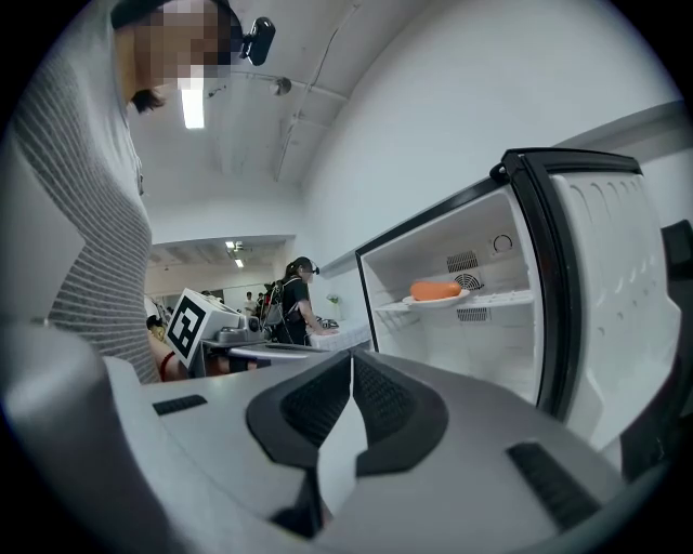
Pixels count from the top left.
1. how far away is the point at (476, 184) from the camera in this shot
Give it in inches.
It's about 7.5 in away.
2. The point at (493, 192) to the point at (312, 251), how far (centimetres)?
It's about 247.0 cm.
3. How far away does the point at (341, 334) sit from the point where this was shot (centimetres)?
It's 141.2 cm away.
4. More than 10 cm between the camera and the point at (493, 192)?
Yes.
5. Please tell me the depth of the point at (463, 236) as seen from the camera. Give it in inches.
Depth: 14.9 in.
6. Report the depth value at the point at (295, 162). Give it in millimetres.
The camera is 2194 mm from the point at (295, 162).
